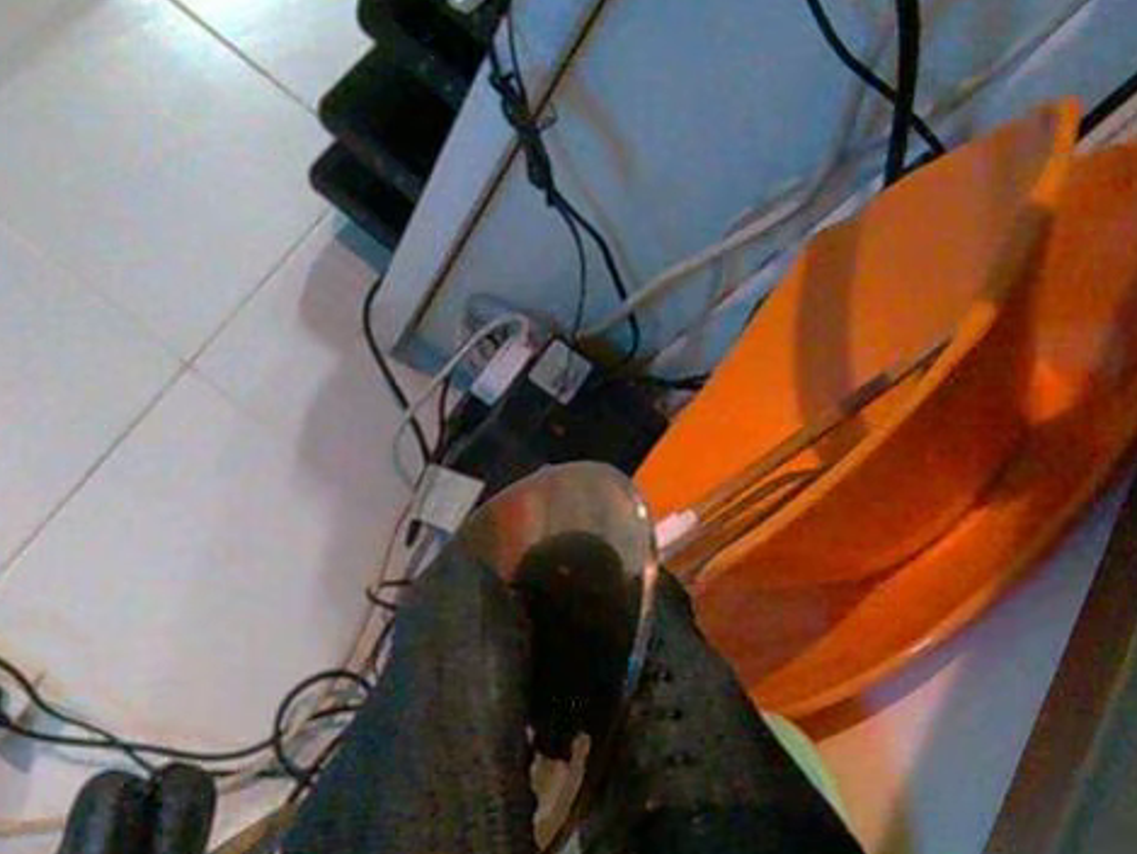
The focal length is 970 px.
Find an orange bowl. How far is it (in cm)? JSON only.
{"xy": [912, 275], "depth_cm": 32.9}
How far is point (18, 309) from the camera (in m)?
0.799
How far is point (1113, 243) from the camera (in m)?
0.252
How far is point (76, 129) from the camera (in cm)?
84.1
